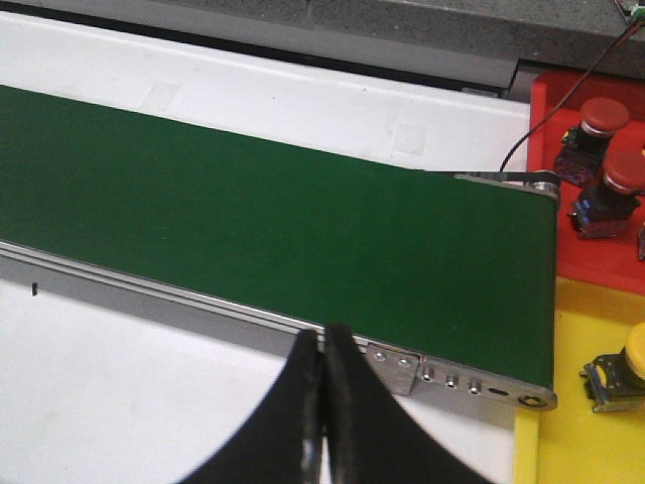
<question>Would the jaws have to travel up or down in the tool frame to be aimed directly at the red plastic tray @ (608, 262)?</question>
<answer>down</answer>
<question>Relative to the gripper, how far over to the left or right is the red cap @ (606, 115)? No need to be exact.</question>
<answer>23 cm right</answer>
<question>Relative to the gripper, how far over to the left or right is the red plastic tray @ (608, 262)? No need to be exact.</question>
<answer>23 cm right</answer>
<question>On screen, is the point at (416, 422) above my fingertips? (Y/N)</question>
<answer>N</answer>
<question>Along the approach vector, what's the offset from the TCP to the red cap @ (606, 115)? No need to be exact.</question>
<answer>32 cm</answer>
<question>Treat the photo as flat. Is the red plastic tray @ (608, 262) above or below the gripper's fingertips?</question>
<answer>above</answer>
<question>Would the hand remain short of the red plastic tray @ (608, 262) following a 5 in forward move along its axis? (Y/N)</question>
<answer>Y</answer>
